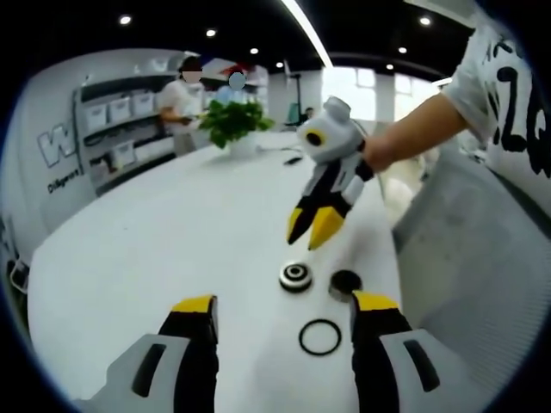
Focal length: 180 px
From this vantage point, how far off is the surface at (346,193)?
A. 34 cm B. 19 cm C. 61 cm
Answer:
B.
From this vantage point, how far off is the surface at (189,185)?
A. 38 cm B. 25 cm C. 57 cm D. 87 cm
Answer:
C.
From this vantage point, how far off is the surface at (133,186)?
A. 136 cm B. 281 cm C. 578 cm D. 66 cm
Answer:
D.
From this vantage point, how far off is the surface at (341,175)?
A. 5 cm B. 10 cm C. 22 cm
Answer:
C.
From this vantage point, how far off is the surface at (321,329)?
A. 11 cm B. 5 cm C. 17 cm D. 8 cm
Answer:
C.
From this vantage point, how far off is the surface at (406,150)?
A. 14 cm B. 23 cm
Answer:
B.
